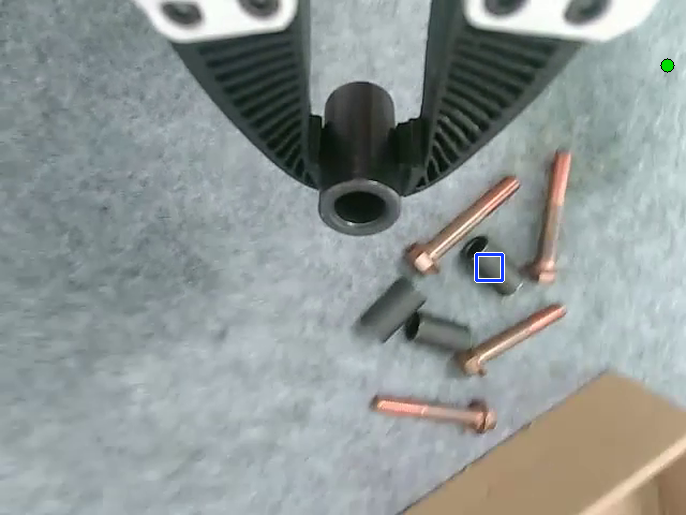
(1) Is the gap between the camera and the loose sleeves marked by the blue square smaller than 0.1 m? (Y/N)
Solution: N
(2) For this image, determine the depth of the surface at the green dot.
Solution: 0.282 m
